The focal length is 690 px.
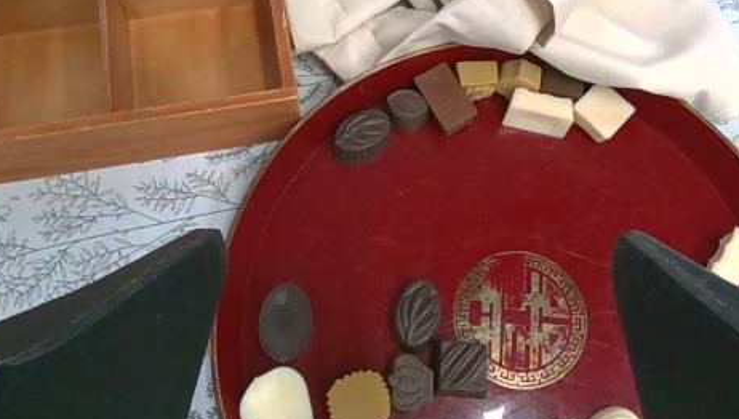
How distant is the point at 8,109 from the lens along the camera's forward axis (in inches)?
14.97

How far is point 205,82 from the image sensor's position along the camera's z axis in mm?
388

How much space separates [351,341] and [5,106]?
0.734ft

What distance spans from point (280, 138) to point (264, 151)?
1.1cm

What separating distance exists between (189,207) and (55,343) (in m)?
0.29

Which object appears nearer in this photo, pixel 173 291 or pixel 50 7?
pixel 173 291

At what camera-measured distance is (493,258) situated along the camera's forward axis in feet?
1.18

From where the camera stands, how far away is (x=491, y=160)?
376mm

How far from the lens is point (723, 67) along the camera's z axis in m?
0.36

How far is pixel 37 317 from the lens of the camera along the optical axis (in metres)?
0.10

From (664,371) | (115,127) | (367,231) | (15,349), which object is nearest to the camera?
(15,349)

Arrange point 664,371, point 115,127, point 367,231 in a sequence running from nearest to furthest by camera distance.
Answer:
1. point 664,371
2. point 115,127
3. point 367,231

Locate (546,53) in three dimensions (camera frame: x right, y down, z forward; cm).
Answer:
(9.4, -8.3, 35.4)

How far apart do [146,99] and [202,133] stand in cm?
5.0

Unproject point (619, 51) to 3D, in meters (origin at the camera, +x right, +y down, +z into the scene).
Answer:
(0.137, -0.086, 0.358)

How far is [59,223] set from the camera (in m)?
0.36

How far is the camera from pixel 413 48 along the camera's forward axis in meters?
0.37

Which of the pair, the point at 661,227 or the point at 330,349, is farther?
the point at 661,227

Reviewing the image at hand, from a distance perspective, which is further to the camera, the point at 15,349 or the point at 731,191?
the point at 731,191

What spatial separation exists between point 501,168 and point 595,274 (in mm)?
76

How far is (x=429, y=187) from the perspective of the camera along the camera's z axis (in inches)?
14.59

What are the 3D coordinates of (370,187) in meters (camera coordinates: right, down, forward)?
(0.001, -0.012, 0.370)

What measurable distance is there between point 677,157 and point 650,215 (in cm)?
4.0
